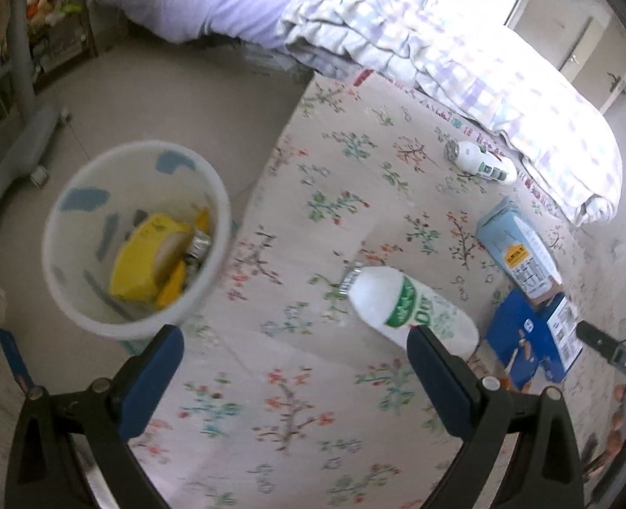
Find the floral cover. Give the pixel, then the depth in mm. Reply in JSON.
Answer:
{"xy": [305, 414], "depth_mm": 148}

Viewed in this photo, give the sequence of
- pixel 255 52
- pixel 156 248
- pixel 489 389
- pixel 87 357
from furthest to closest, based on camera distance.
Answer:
pixel 255 52 > pixel 87 357 > pixel 156 248 > pixel 489 389

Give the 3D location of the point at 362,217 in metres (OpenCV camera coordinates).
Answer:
(0.041, -0.031, 0.217)

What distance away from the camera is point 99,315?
195 mm

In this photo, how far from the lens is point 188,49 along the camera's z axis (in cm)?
79.9

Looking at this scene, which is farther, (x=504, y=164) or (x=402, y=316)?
(x=504, y=164)

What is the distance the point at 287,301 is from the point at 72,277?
0.21m

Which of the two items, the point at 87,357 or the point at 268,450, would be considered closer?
the point at 268,450

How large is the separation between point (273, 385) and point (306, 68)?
2.902ft

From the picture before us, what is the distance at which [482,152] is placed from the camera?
253 mm

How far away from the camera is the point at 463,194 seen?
259mm

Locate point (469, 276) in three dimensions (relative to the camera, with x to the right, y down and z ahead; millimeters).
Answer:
(146, 21, 220)

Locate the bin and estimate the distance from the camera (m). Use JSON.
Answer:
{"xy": [136, 240], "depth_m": 0.262}

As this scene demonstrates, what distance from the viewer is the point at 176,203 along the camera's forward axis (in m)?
0.29

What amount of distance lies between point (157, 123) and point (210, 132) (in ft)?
0.58

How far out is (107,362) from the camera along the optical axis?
1.189 ft

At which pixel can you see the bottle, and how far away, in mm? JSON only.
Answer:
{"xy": [412, 312], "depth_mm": 168}

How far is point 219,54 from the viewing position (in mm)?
802

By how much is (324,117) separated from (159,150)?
0.17 m

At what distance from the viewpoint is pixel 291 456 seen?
134 millimetres
